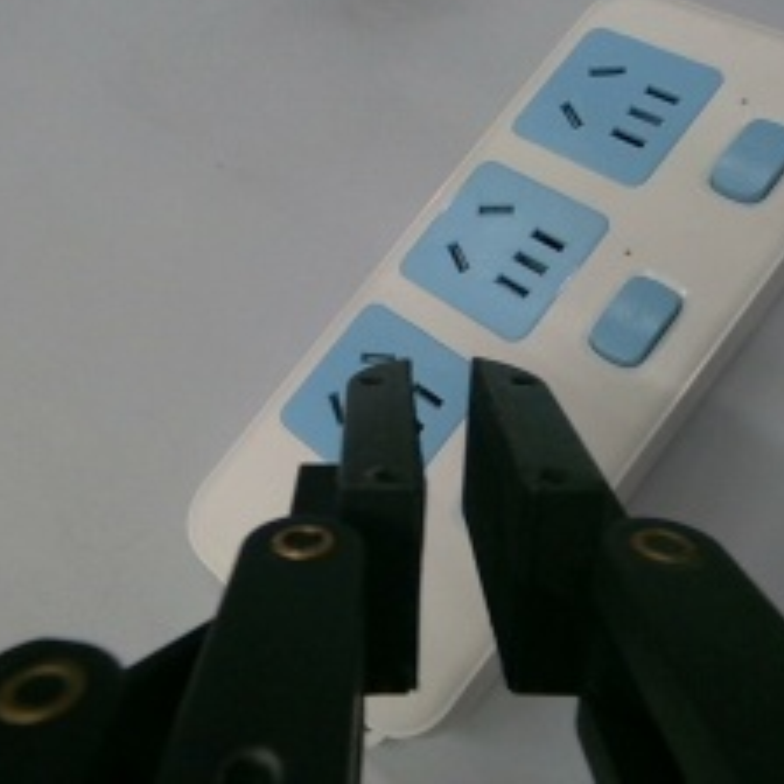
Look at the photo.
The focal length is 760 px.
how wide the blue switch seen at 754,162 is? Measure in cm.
1.1 centimeters
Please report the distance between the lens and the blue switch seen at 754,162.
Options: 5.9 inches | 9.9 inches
5.9 inches
